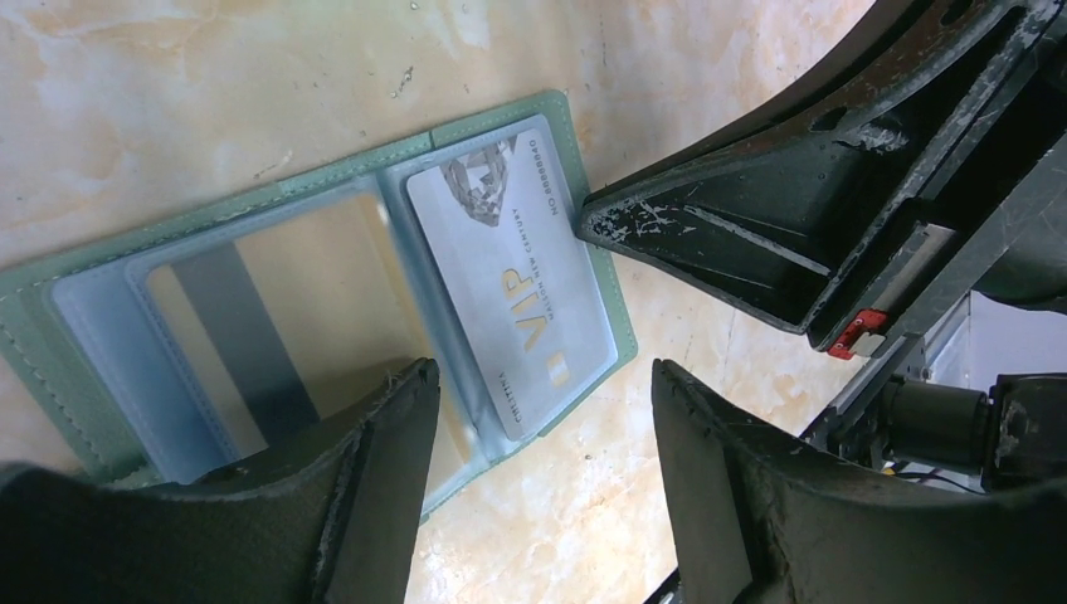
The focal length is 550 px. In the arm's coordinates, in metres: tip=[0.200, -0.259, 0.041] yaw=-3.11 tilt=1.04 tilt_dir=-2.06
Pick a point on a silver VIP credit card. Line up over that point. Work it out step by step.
Silver VIP credit card: at (521, 271)
Going straight down, the gripper lands at: (492, 363)
Error right in the picture ≈ 0.009 m
Error up in the picture ≈ 0.029 m
Picture right, in the arm's axes = (cos(yaw), sin(yaw)) = (cos(-3.11), sin(-3.11)) = (-1.000, -0.032)
Picture up, in the arm's axes = (-sin(yaw), cos(yaw)) = (0.032, -1.000)
Move = error right × picture right + error up × picture up = 0.009 × (-1.000, -0.032) + 0.029 × (0.032, -1.000) = (-0.008, -0.029) m
Target = tip + move = (0.200, -0.259) + (-0.008, -0.029) = (0.192, -0.288) m
Length of the move = √((-0.008)² + (-0.029)²) = 0.030 m
Lined up to begin with (within 0.02 m)? 0.030 ≥ 0.02, so no
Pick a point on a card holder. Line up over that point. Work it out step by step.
Card holder: at (559, 173)
Going straight down, the gripper lands at: (492, 363)
Error right in the picture ≈ 0.026 m
Error up in the picture ≈ 0.062 m
Picture right, in the arm's axes = (cos(yaw), sin(yaw)) = (cos(-3.11), sin(-3.11)) = (-1.000, -0.032)
Picture up, in the arm's axes = (-sin(yaw), cos(yaw)) = (0.032, -1.000)
Move = error right × picture right + error up × picture up = 0.026 × (-1.000, -0.032) + 0.062 × (0.032, -1.000) = (-0.024, -0.063) m
Target = tip + move = (0.200, -0.259) + (-0.024, -0.063) = (0.176, -0.322) m
Length of the move = √((-0.024)² + (-0.063)²) = 0.067 m
Lined up to begin with (within 0.02 m)? 0.067 ≥ 0.02, so no
